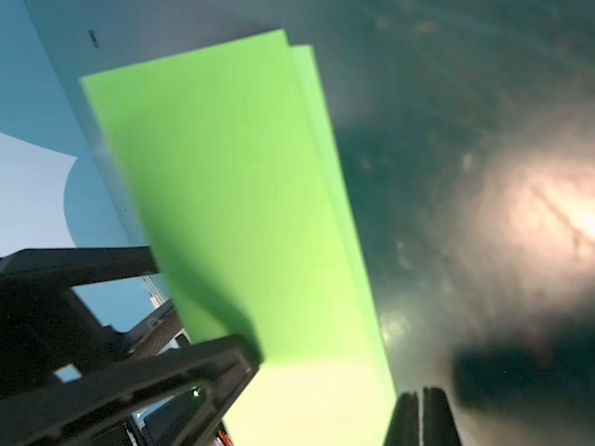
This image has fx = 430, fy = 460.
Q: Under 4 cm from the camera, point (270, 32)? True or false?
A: False
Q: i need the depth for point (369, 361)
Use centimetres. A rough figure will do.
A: Approximately 12 cm
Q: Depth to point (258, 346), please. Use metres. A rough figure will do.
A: Approximately 0.14 m
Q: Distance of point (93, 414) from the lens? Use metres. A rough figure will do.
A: Approximately 0.13 m
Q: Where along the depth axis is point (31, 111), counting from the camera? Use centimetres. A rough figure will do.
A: Approximately 64 cm
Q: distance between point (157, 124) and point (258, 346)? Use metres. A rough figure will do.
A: Approximately 0.07 m
